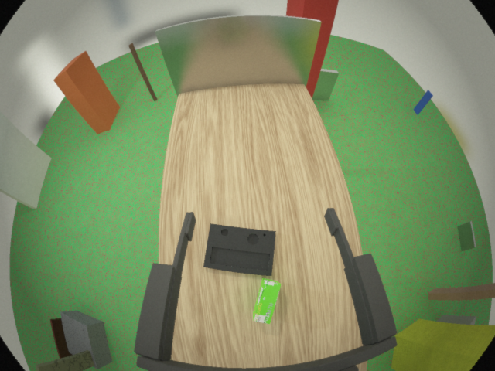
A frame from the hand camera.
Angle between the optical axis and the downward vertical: 24 deg
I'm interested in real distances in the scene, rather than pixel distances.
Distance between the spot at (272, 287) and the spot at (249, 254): 0.10 m
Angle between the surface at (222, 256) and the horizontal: 0 deg
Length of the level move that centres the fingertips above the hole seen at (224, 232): 0.08 m
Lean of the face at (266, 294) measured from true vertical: 89 deg
